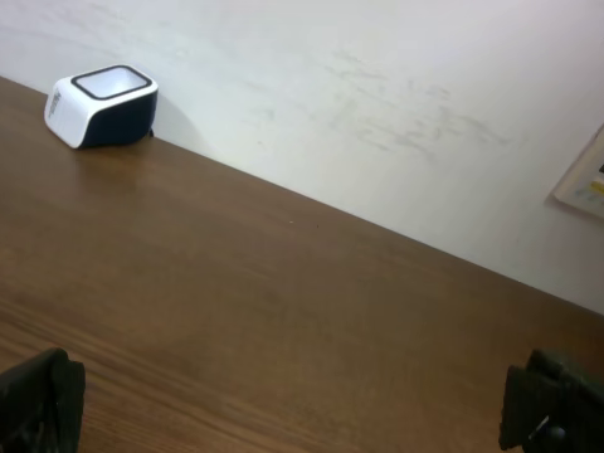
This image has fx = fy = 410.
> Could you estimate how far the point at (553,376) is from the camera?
85 mm
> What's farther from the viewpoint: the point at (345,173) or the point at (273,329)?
the point at (345,173)
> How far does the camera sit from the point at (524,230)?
643 mm
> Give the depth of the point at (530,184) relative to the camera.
611 mm
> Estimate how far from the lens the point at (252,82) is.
574 mm
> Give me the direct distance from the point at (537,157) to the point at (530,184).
39 mm
